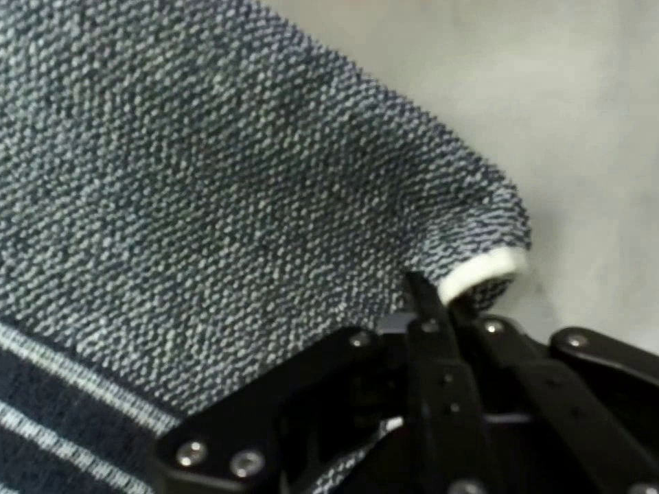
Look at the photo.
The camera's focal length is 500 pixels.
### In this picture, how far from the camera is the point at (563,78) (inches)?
About 7.7 inches.

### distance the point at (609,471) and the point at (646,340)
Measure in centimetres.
About 15.8 centimetres.

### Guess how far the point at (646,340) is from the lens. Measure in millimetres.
About 202 millimetres.

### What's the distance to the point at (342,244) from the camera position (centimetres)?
About 17.8 centimetres.

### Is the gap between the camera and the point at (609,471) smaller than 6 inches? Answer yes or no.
Yes.

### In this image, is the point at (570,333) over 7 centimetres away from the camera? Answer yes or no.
Yes.

